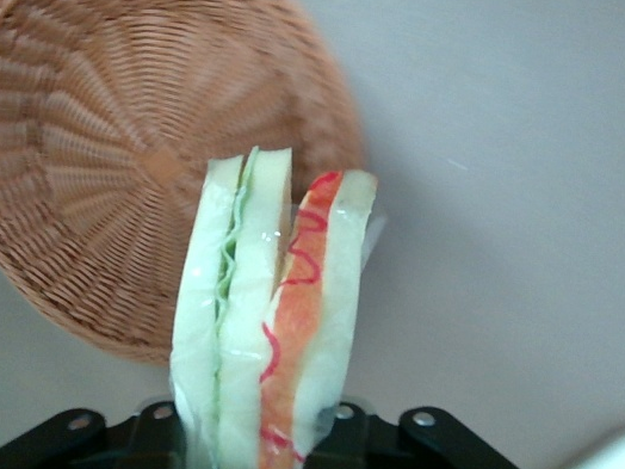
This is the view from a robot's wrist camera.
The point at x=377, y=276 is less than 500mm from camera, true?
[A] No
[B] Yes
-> B
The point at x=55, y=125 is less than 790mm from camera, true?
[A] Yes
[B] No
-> A
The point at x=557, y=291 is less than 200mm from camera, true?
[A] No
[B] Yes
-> A
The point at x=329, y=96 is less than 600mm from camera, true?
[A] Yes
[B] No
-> A
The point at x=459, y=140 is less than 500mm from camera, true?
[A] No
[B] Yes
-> B
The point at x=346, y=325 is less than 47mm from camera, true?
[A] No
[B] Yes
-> A
